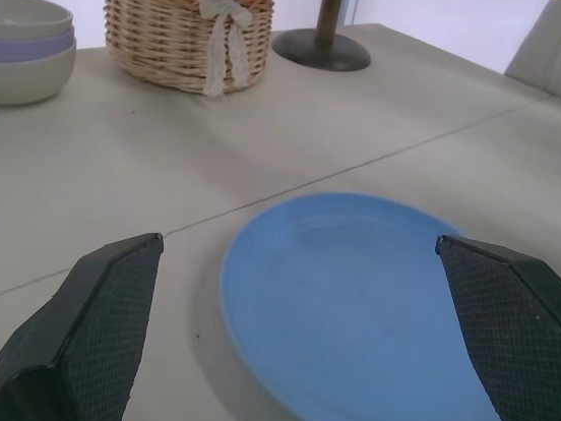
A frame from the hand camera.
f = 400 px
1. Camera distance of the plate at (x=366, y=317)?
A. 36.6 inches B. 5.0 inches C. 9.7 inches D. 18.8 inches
C.
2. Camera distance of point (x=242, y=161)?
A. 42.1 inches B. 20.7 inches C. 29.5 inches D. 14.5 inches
D.
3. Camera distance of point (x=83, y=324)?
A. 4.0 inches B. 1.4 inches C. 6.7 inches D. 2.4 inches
D.
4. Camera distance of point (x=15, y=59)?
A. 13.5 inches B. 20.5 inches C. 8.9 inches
A.
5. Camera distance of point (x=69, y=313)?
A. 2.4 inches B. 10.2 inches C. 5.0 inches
A.
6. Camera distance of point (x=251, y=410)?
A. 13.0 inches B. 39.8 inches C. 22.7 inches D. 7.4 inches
D.
